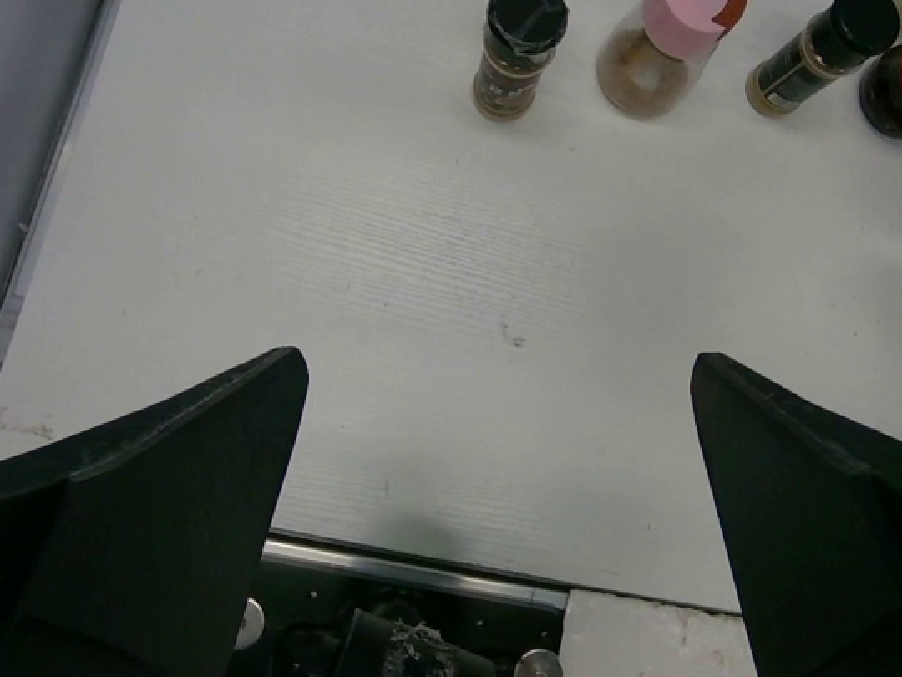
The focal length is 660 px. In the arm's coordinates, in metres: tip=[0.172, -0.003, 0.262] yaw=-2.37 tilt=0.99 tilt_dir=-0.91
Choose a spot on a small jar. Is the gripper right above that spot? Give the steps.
Small jar: pixel (653, 57)
Going straight down, the gripper lands at: (449, 355)
Error right in the image ≈ 0.109 m
Error up in the image ≈ 0.168 m
Image right, in the arm's axes = (cos(yaw), sin(yaw)) = (cos(-2.37), sin(-2.37)) = (-0.717, -0.697)
Image up, in the arm's axes = (-sin(yaw), cos(yaw)) = (0.697, -0.717)
Move = error right · image right + error up · image up = 0.109 · (-0.717, -0.697) + 0.168 · (0.697, -0.717) = (0.039, -0.196) m
Goal = tip + move = (0.172, -0.003) + (0.039, -0.196) = (0.211, -0.199) m
Distance to move = √(0.039² + (-0.196)²) = 0.200 m
Lined up (within 0.02 m)? 0.200 ≥ 0.02, so no
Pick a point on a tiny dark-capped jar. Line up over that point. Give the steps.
Tiny dark-capped jar: pixel (857, 29)
Going straight down, the gripper lands at: (449, 355)
Error right in the image ≈ 0.210 m
Error up in the image ≈ 0.174 m
Image right, in the arm's axes = (cos(yaw), sin(yaw)) = (cos(-2.37), sin(-2.37)) = (-0.717, -0.697)
Image up, in the arm's axes = (-sin(yaw), cos(yaw)) = (0.697, -0.717)
Move = error right · image right + error up · image up = 0.210 · (-0.717, -0.697) + 0.174 · (0.697, -0.717) = (-0.029, -0.271) m
Goal = tip + move = (0.172, -0.003) + (-0.029, -0.271) = (0.143, -0.274) m
Distance to move = √((-0.029)² + (-0.271)²) = 0.273 m
Lined up before moving (within 0.02 m)? 0.273 ≥ 0.02, so no
